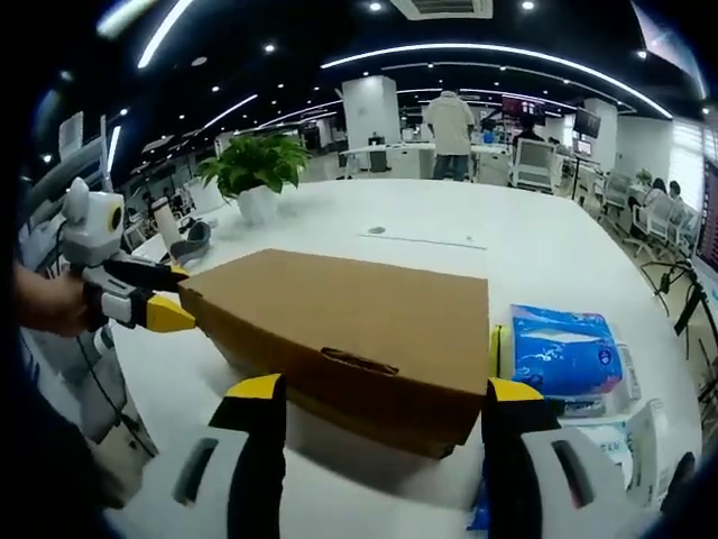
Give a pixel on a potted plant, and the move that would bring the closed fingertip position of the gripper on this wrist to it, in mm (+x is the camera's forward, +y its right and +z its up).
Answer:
(260, 168), offset (474, -364, 372)

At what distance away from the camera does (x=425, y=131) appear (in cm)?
436.8

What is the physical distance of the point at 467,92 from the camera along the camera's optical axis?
424.8 centimetres

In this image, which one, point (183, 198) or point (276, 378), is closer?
point (276, 378)

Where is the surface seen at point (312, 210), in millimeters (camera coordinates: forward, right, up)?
(754, -218, 213)

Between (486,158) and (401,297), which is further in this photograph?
(486,158)

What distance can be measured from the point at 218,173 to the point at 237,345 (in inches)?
28.58

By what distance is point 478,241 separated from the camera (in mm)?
465

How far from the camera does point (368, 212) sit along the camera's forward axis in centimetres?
66.9

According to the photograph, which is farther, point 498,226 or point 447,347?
point 498,226

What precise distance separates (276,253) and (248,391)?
21.3cm

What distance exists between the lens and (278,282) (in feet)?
0.63

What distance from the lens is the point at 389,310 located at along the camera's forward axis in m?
0.15

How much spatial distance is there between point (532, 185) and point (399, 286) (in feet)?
8.36

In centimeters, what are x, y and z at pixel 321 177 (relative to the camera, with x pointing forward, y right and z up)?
(461.8, -118.3, 202.7)

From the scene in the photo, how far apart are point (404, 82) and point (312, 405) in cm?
661.7

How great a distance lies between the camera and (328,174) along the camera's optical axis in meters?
4.72

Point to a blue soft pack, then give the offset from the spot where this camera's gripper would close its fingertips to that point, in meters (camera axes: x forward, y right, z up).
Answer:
(567, 354), offset (0.029, 0.164, -0.019)

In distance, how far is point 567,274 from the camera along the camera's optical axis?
13.52 inches
